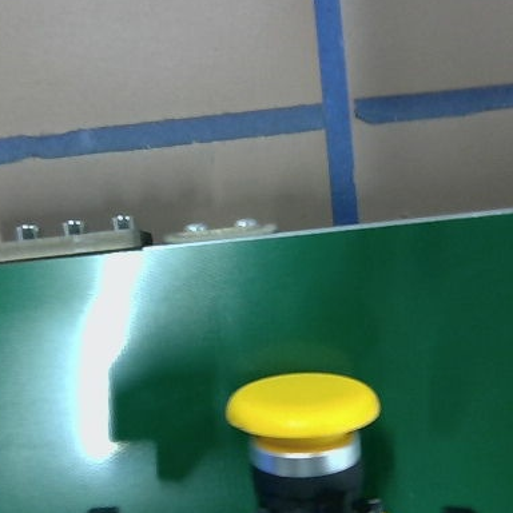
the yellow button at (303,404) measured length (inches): 1.7
